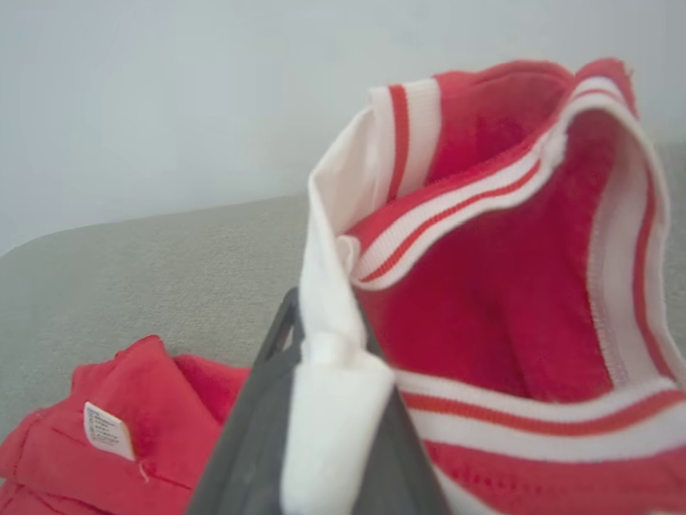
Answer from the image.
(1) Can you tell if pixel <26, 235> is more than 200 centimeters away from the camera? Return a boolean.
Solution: false
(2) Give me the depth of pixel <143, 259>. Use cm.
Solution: ~42.6 centimeters
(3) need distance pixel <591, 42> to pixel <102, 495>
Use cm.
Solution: ~59.1 centimeters
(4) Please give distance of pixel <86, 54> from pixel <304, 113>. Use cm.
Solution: ~33.2 centimeters
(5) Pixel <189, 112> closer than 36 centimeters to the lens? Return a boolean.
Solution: false
